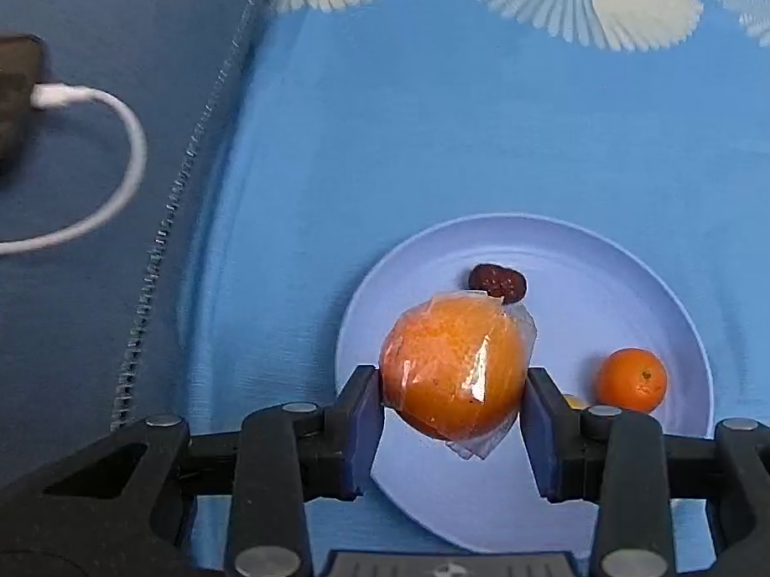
what depth is the plastic-wrapped orange seen at (x=452, y=360) at
Answer in cm. Answer: Close to 13.4 cm.
More than 5 cm wide: is that true of the plastic-wrapped orange seen at (x=452, y=360)? (yes/no) Answer: No.
